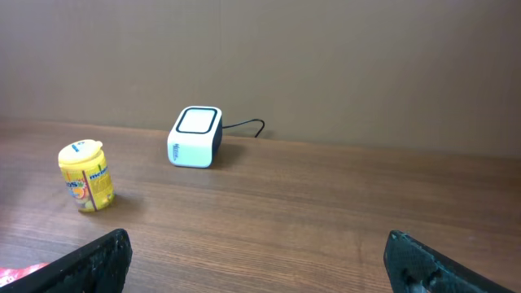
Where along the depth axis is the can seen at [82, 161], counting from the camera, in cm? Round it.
36 cm

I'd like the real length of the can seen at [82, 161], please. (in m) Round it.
0.11 m

